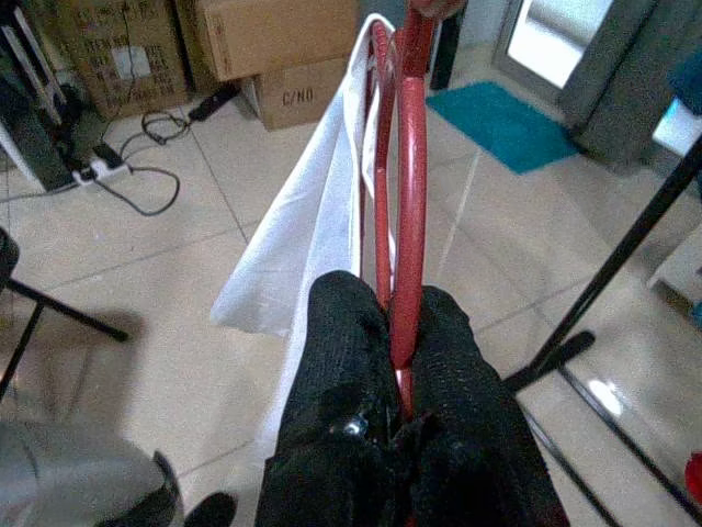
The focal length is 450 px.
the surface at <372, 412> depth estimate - 2.5 inches
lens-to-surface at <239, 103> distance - 59.8 inches
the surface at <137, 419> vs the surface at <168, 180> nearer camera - The surface at <137, 419>
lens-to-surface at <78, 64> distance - 50.6 inches
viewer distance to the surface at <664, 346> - 39.0 inches
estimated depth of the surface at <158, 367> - 35.9 inches
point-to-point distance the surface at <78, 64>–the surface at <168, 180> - 17.4 inches
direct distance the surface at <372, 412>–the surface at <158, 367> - 37.9 inches
